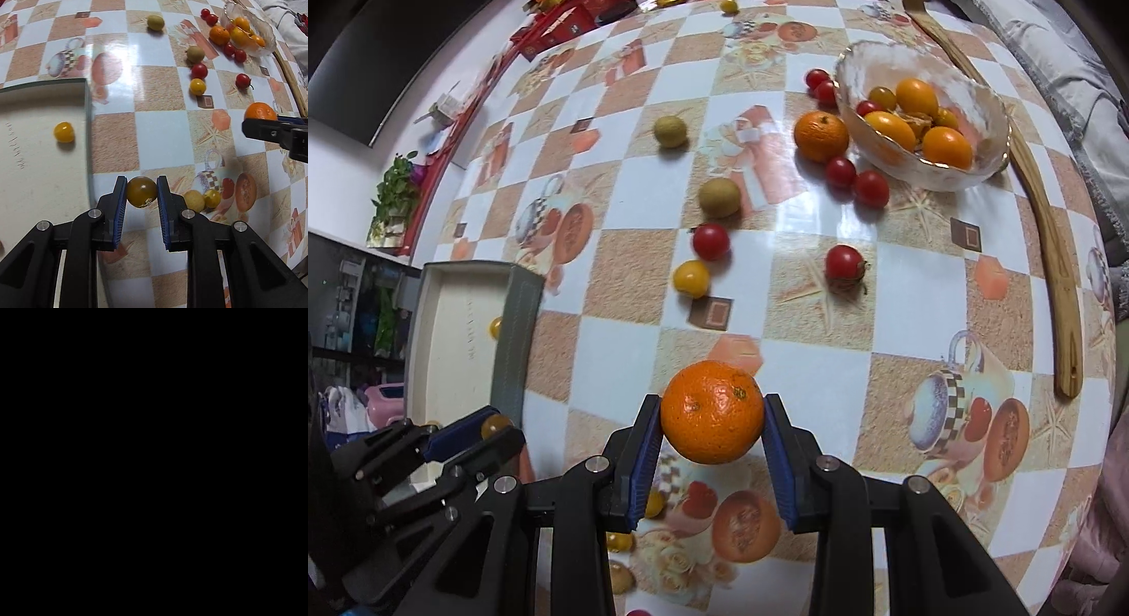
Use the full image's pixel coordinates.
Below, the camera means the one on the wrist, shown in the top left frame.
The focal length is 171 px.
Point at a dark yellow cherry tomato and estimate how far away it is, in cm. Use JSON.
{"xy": [142, 191], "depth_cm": 11.1}
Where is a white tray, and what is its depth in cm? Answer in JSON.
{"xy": [1, 183], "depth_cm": 14.9}
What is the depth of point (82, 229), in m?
0.066
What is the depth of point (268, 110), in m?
0.131
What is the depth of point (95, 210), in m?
0.080
